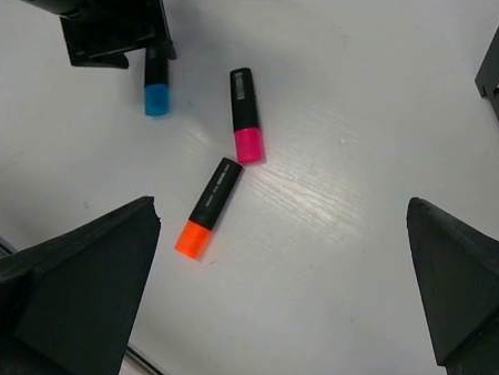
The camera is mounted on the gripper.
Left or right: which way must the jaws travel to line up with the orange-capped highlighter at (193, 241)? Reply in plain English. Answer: That's left.
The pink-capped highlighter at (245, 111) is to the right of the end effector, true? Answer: no
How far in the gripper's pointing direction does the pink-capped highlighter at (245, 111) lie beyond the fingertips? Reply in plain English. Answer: Looks like 0.24 m.
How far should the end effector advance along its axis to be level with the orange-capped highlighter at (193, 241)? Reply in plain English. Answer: 0.13 m along the approach axis.
